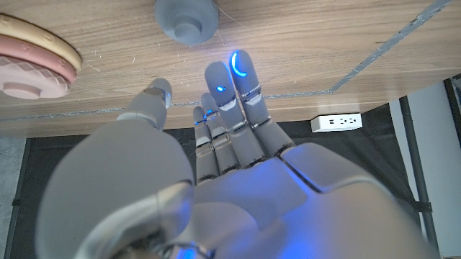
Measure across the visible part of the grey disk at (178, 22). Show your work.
Real size ≈ 5.8 cm
Edges: (157, 22), (217, 22)
Apparent size = 217 - 157 = 60 px
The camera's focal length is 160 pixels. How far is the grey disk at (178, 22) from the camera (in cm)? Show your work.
Distance = focal length × real size / apparent size = 160 × 5.8 / 60 = 15.5 cm
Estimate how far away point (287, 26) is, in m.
0.186
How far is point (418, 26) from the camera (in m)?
0.195
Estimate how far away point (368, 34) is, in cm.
20.4
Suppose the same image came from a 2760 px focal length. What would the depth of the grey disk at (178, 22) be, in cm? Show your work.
Distance = focal length × real size / apparent size = 2760 × 5.8 / 60 = 266.8 cm
